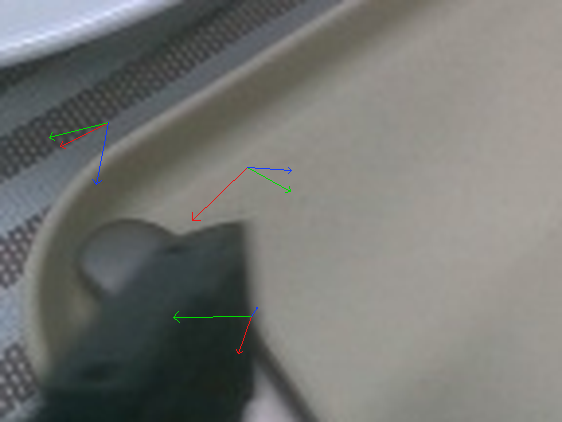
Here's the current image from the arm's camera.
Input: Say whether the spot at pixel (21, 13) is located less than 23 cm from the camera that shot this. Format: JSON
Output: {"answer": true}
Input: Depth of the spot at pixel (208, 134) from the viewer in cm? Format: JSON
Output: {"answer_cm": 17}
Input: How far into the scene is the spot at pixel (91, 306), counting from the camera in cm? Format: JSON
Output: {"answer_cm": 16}
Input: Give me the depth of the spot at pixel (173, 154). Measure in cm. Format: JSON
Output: {"answer_cm": 17}
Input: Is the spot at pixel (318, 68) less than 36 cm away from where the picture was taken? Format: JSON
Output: {"answer": true}
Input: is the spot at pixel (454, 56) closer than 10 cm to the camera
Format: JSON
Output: {"answer": false}
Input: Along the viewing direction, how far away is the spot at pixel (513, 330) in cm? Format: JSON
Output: {"answer_cm": 15}
